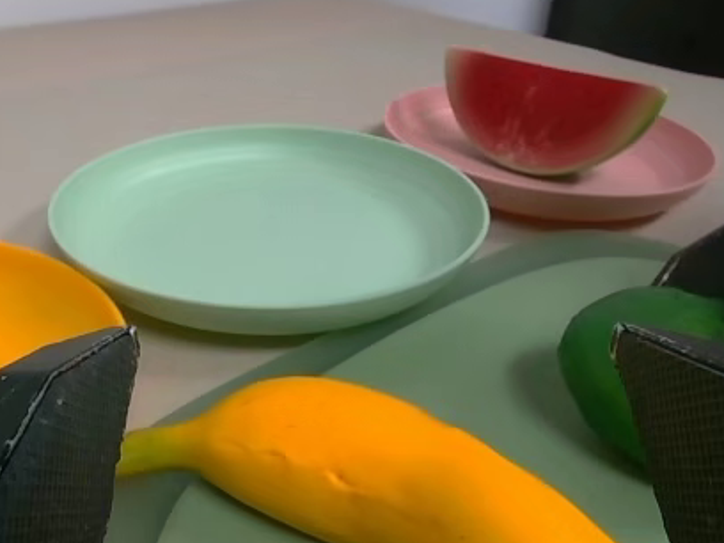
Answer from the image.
<question>Could you estimate how far the spot at x=187, y=524 is from the camera?</question>
<answer>It's roughly 0.180 metres from the lens.</answer>
<question>camera to the spot at x=416, y=256 distance pls</question>
<answer>About 0.320 metres from the camera.</answer>
<question>Distance of the spot at x=416, y=256 relative to the spot at x=401, y=435?</question>
<answer>It comes to 0.156 metres.</answer>
